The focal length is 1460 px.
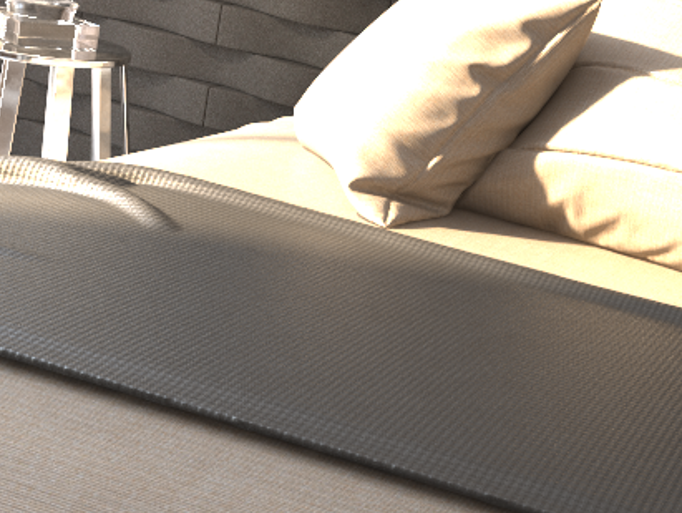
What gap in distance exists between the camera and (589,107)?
2.17 meters

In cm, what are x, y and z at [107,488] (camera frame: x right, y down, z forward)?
(-19, 20, 135)

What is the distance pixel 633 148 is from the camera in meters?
2.10

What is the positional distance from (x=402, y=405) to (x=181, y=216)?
60 cm

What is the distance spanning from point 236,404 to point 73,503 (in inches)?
7.0

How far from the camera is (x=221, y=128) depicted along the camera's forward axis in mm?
3617

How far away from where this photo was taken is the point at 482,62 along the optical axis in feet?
7.07

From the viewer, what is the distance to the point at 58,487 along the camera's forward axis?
1.36m

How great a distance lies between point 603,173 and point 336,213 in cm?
39

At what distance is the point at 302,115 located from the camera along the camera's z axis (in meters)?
2.44

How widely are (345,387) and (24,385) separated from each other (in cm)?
30

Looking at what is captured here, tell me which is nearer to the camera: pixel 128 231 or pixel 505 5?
pixel 128 231

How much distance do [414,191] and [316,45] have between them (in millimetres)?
1384

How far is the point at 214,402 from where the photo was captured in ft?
4.75

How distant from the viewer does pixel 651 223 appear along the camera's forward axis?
2.09 m

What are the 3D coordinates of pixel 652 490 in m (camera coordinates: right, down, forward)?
(0.28, 0.22, 1.34)

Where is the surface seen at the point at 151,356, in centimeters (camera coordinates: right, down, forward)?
(-18, 9, 152)

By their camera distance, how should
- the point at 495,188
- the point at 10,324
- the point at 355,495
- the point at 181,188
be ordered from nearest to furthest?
the point at 355,495, the point at 10,324, the point at 181,188, the point at 495,188

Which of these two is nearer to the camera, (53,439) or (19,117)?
(53,439)

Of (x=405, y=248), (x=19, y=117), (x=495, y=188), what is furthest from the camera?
(x=19, y=117)

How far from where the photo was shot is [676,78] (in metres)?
2.12

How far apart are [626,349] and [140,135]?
222 cm
